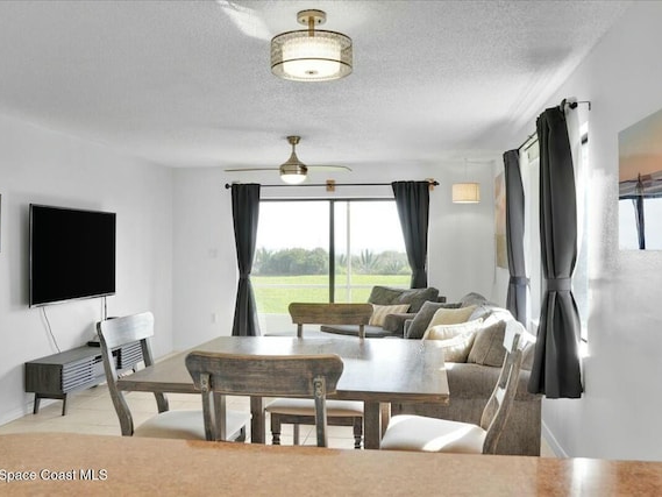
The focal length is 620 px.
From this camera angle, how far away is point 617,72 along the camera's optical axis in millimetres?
3073

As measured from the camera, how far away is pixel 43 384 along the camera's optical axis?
206 inches

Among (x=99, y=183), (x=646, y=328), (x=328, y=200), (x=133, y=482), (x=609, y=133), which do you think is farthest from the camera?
(x=328, y=200)

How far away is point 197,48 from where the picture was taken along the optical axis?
3389 millimetres

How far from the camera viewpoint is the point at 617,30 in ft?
10.0

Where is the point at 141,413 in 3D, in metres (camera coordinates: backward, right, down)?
(-5.28, -1.61, 1.40)

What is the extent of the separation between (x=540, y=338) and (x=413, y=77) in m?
1.79

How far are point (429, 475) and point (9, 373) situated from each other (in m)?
5.04

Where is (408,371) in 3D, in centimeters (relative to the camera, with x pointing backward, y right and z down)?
(-266, 33, 52)

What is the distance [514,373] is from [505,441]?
1.83m

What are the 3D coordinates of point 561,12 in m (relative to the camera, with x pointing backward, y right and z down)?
(-2.92, 1.07, -1.10)

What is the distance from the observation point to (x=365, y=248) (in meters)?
8.15

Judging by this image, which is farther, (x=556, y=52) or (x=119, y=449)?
(x=556, y=52)

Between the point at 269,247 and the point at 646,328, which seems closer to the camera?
the point at 646,328

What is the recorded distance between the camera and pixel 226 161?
787 cm

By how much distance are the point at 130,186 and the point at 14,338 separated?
2.56 meters

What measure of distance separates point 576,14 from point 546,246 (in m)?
1.34

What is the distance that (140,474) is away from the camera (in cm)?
101

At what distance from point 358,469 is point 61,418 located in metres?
4.88

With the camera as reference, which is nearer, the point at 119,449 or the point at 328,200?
the point at 119,449

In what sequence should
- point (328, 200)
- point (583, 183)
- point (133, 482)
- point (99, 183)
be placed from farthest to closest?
point (328, 200)
point (99, 183)
point (583, 183)
point (133, 482)

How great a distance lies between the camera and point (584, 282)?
14.1 feet

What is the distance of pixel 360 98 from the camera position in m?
4.53
